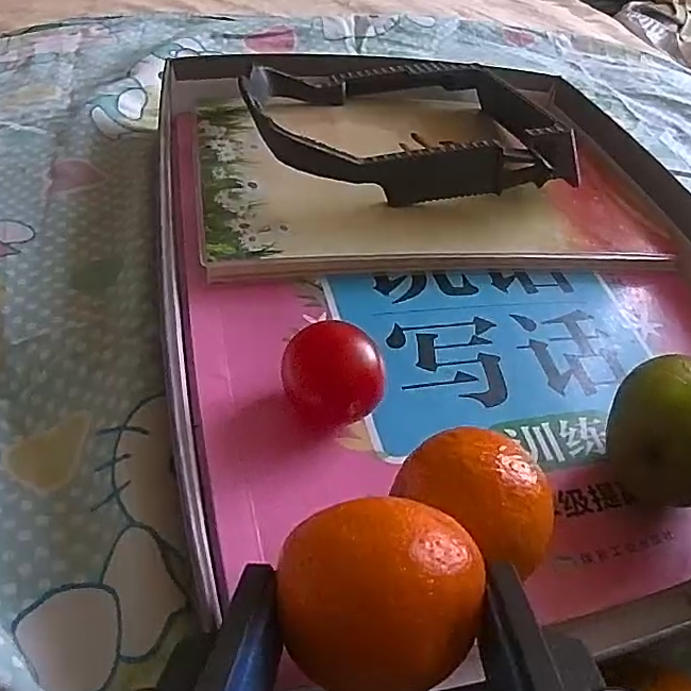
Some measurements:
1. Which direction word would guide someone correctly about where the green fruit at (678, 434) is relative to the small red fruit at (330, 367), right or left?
right
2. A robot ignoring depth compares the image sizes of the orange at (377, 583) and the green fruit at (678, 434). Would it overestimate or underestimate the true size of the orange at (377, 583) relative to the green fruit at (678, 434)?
overestimate
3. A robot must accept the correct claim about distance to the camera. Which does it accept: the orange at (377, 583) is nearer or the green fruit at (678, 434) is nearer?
the orange is nearer
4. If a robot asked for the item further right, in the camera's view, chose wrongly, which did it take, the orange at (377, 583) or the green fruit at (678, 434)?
the orange
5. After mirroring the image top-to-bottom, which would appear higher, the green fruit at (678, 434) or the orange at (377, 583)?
the orange
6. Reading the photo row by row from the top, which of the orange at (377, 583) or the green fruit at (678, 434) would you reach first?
the green fruit
